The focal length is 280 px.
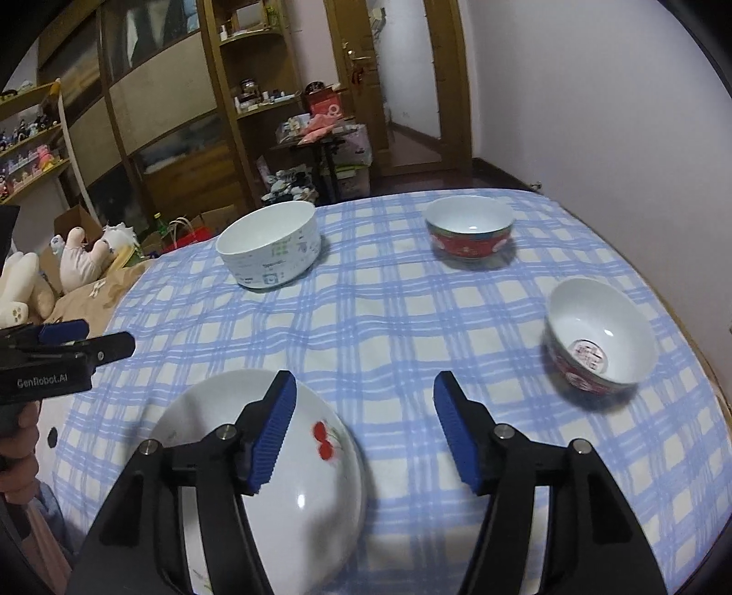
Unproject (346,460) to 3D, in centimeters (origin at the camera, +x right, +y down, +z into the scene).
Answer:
(-1.2, 10.0, 16.0)

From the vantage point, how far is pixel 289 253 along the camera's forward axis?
330mm

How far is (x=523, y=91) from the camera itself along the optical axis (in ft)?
3.49

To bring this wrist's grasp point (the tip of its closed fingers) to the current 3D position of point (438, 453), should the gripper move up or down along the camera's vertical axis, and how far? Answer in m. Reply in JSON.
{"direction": "down", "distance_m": 0.068}

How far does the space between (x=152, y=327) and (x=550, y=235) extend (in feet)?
2.03

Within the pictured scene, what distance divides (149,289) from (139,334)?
13.6cm

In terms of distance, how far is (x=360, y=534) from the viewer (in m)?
0.14

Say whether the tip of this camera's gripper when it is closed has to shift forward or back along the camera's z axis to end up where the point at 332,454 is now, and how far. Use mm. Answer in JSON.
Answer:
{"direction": "forward", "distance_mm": 42}

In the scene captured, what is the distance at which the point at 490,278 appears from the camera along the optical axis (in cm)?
29.1

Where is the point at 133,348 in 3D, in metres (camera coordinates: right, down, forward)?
(-0.170, 0.033, 0.153)

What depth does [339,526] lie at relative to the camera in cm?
13.3

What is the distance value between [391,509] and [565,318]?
226mm

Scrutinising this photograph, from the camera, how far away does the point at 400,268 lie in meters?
0.33

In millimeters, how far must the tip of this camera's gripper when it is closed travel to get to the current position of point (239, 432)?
68

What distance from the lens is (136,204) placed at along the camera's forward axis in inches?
50.87

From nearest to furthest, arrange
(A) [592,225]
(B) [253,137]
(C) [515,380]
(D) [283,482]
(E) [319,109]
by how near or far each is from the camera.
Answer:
(D) [283,482]
(C) [515,380]
(A) [592,225]
(B) [253,137]
(E) [319,109]

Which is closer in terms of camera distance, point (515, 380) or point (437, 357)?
point (515, 380)

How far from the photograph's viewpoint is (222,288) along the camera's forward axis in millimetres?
375

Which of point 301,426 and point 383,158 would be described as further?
point 383,158

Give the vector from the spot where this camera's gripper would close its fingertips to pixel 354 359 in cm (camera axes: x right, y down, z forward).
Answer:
(-1.0, 1.3, 11.5)

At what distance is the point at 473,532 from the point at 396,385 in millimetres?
130

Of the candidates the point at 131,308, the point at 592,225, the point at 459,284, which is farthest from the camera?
the point at 592,225

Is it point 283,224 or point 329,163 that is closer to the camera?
point 283,224

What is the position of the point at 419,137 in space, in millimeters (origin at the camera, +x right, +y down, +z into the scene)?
(406, -1257, 1840)

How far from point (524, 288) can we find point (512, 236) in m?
0.11

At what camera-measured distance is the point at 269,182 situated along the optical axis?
1.37 meters

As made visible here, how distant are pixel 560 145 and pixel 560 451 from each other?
5.070 ft
